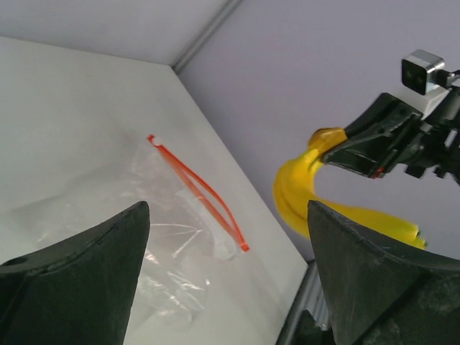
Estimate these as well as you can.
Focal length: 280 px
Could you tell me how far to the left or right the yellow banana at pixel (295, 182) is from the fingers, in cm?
right by 7.4

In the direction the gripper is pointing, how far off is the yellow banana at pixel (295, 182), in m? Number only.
0.112

